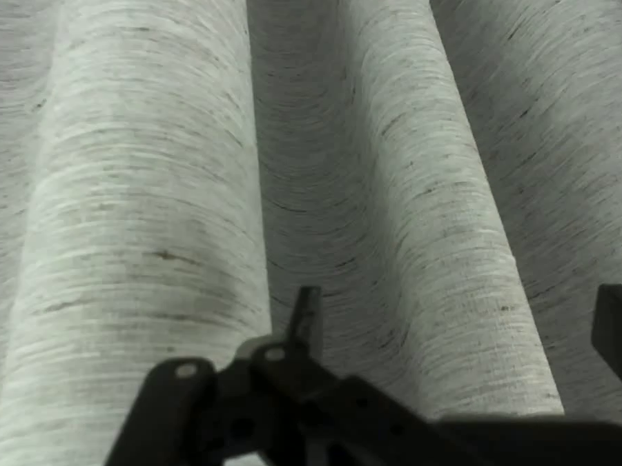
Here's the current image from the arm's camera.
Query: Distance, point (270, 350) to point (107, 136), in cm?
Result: 12.0 cm
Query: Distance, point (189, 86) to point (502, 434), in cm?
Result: 17.9 cm
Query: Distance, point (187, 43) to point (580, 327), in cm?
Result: 26.7 cm
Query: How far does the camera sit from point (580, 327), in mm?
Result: Point (580, 327) sits about 294 mm away.
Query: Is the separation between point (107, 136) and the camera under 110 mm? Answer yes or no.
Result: no
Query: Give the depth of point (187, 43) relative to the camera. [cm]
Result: It's roughly 22.3 cm from the lens.
